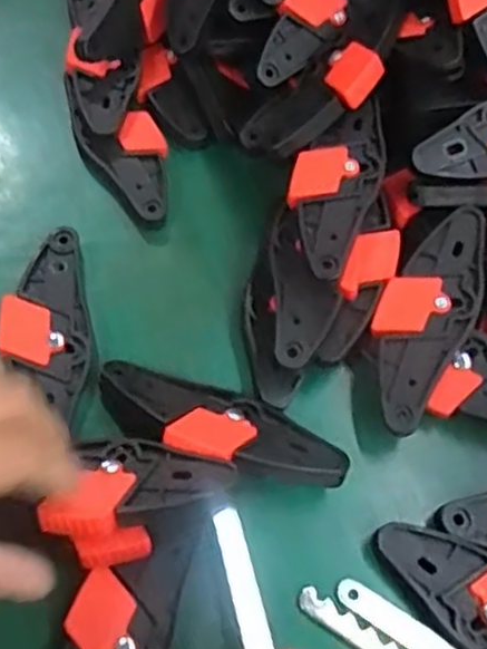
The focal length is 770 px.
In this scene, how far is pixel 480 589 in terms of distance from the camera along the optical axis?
1.223ft

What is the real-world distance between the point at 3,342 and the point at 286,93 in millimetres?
217

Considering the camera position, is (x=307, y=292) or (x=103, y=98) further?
(x=103, y=98)

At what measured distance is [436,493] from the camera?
0.41m

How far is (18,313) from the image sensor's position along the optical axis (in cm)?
39.6

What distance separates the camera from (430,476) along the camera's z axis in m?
0.41

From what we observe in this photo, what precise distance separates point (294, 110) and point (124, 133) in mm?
105

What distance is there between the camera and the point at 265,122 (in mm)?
445

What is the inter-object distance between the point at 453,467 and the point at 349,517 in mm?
64

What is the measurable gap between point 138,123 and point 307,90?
0.348 ft

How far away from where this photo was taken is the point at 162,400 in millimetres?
387

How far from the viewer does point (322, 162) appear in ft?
1.36

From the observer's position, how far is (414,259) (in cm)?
41.6

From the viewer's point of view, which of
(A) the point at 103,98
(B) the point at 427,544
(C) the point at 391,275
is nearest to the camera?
(B) the point at 427,544

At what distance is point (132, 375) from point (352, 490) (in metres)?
0.13

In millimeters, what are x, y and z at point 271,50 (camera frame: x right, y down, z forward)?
(17, -163, 444)

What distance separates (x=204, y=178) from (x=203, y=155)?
0.059ft

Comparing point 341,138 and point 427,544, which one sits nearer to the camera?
point 427,544

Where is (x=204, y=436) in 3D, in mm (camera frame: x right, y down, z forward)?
(-19, 52, 369)

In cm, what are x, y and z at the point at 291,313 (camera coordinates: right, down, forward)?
(2.4, -0.6, 39.9)

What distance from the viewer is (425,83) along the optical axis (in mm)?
433

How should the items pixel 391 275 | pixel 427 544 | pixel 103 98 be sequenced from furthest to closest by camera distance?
pixel 103 98, pixel 391 275, pixel 427 544
